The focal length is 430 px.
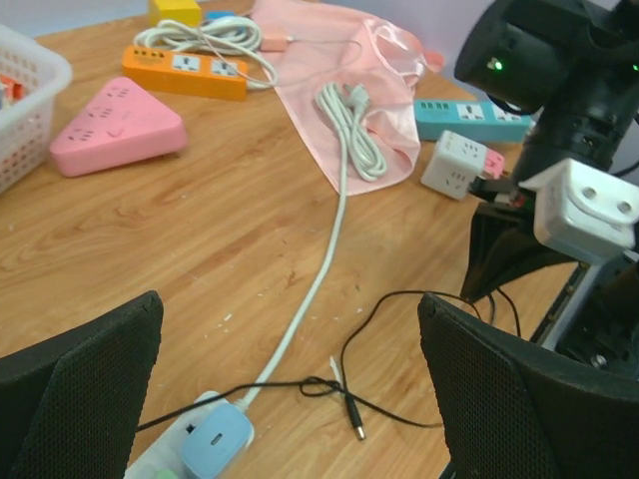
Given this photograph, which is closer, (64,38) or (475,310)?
(475,310)

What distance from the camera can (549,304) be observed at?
0.484 metres

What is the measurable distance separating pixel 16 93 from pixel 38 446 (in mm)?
442

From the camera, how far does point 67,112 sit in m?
0.486

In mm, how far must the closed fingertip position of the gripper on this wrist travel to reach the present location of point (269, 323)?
245

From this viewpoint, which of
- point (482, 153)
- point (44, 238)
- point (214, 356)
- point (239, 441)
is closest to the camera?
point (239, 441)

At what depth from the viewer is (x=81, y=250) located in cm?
38.1

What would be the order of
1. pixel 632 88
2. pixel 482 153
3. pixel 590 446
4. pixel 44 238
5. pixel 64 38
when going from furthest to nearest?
pixel 64 38 → pixel 482 153 → pixel 44 238 → pixel 632 88 → pixel 590 446

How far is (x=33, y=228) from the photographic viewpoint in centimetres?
38.3

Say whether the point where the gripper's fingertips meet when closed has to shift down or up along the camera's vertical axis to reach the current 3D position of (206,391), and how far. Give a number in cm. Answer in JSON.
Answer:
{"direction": "down", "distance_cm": 9.0}

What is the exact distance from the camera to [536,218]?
0.262 meters

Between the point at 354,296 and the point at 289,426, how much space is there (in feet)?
0.465

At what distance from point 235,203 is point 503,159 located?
0.382 m

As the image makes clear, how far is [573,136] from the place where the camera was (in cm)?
30.0

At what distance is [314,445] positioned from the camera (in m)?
0.330

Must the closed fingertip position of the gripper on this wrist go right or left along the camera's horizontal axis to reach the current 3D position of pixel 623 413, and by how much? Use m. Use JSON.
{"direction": "right", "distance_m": 0.051}

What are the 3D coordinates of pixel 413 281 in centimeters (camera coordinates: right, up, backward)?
(9.7, -4.4, -45.6)

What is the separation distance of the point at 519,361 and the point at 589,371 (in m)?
0.013

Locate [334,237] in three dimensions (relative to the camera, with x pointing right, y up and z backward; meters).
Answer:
(0.015, 0.002, -0.460)

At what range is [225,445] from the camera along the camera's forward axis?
24.9cm

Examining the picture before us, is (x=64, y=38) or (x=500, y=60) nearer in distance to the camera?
(x=500, y=60)

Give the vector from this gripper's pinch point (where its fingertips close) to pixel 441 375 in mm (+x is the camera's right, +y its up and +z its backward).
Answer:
(46, -18, 25)

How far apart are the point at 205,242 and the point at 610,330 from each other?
428 millimetres

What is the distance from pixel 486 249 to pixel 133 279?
1.008 feet

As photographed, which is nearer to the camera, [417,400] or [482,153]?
[417,400]

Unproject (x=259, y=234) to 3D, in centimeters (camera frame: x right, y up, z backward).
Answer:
(-6.4, 0.6, -44.5)

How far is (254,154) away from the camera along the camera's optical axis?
20.42 inches
